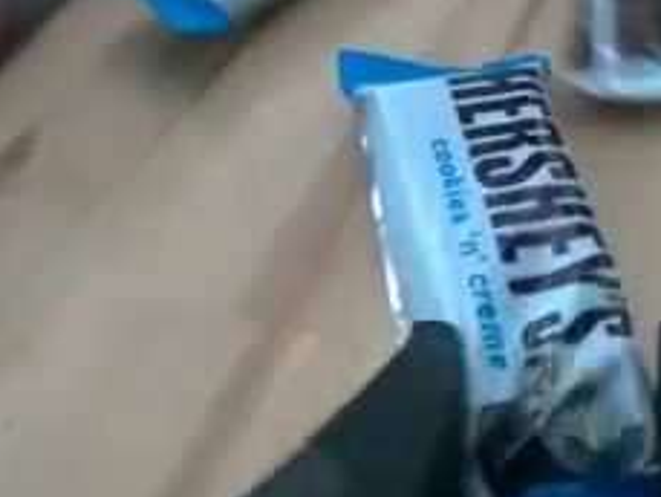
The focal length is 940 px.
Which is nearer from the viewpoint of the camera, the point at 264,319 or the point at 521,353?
the point at 521,353

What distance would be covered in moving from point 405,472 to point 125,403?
0.048m

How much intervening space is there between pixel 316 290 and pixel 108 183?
0.041m

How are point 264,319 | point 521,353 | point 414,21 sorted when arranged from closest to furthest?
point 521,353, point 264,319, point 414,21

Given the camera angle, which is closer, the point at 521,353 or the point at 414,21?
the point at 521,353

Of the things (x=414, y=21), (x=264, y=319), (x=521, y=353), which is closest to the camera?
(x=521, y=353)

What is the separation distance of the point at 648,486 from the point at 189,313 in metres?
0.057

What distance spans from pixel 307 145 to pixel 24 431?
0.049 metres

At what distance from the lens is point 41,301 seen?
12.3 centimetres

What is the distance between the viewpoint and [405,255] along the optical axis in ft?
0.341

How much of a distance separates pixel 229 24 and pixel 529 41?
50 mm

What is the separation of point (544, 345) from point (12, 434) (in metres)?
0.061

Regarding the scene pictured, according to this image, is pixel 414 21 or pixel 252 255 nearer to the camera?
pixel 252 255

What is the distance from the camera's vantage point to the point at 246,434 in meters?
0.102

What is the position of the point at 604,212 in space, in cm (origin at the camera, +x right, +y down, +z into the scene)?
(3.2, -0.4, 10.5)

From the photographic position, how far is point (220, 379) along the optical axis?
107mm

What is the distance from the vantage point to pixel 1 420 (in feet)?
0.371

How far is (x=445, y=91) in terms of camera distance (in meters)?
0.117

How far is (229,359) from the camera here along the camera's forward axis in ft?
0.356

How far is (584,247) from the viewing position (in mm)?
95

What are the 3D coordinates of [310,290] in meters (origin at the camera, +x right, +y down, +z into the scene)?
(-0.002, 0.005, 0.111)

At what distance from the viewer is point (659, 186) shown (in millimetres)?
104

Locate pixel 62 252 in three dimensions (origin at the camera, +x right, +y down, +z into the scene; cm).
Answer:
(-3.4, 0.0, 12.8)
